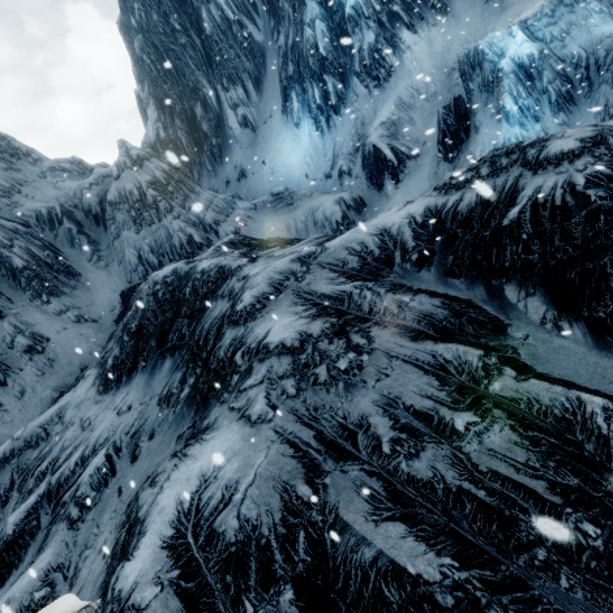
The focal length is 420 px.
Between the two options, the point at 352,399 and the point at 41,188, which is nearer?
the point at 352,399

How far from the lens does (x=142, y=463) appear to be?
23.9 feet

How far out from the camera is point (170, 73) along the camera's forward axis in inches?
1159

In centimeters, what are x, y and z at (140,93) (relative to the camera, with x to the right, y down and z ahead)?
(-1582, -2048, 3905)

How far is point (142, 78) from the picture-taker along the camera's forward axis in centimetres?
3800

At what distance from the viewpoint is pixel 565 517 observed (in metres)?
3.24

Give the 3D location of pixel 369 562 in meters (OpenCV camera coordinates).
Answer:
(0.53, 2.06, 3.56)

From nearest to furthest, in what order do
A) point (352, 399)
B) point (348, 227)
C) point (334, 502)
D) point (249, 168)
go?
point (334, 502), point (352, 399), point (348, 227), point (249, 168)

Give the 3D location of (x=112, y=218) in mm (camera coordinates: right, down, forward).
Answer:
(-8013, -3730, 17513)

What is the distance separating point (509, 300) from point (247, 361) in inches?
146

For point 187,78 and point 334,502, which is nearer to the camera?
point 334,502

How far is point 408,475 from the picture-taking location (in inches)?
157

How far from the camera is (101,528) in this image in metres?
6.79

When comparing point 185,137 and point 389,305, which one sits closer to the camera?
point 389,305

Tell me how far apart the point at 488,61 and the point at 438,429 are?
13.0 metres

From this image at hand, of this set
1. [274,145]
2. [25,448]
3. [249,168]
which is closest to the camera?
[25,448]

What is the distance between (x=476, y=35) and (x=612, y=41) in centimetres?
763

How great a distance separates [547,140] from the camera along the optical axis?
5.97m

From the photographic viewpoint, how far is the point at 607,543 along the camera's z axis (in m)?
3.15

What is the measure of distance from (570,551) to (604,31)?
1394 cm

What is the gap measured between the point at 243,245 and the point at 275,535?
9381 millimetres

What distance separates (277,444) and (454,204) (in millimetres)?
4625

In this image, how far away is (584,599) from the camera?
120 inches
